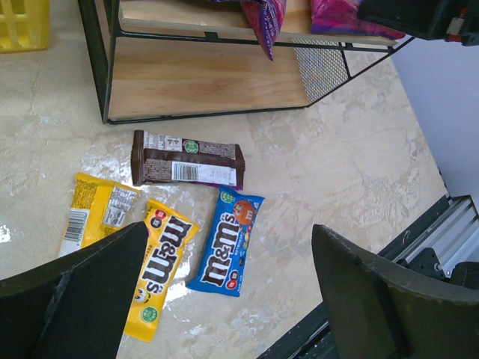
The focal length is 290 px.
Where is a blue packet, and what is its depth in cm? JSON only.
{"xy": [221, 267], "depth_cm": 33.0}
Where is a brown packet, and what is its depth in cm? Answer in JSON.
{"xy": [163, 158], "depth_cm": 33.0}
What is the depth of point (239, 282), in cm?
34.2
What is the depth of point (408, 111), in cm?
59.4
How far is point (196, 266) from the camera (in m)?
0.339
